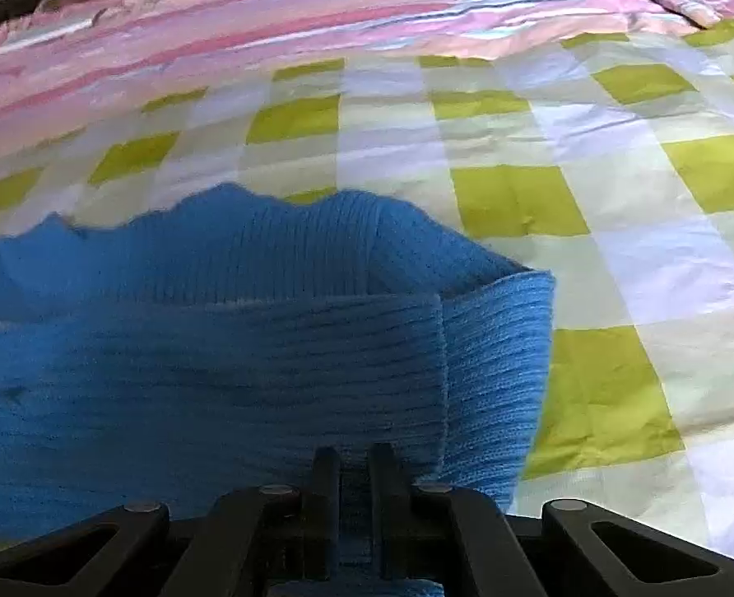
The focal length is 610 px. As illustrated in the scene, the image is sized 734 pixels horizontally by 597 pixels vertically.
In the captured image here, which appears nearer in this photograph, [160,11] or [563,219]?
[563,219]

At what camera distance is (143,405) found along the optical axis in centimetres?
18.4

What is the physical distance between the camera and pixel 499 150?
12.16 inches

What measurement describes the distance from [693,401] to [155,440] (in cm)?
17.3

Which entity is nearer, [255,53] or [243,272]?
[243,272]

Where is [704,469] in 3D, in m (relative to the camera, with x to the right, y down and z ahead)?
(0.103, 0.051, 0.161)

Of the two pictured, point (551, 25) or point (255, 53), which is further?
point (255, 53)

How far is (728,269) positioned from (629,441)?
0.10 m

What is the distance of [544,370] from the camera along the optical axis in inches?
7.05

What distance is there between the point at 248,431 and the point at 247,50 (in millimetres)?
467

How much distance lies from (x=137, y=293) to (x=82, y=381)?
0.229ft

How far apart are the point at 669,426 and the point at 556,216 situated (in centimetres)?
11.7

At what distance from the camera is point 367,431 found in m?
0.17

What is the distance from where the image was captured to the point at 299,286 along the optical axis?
0.772 ft

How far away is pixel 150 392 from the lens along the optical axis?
7.35 inches

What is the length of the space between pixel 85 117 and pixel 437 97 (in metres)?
0.33

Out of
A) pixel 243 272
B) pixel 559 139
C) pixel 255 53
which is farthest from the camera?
pixel 255 53

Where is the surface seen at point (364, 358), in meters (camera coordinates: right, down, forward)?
(-0.001, 0.018, 0.183)

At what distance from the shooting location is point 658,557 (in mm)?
70

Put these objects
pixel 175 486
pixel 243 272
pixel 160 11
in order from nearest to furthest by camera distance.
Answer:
pixel 175 486 → pixel 243 272 → pixel 160 11

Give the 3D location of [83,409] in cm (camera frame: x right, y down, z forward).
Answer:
(-9.3, 3.6, 18.5)

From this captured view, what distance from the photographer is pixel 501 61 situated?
42.9 centimetres

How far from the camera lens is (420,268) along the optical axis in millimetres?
231
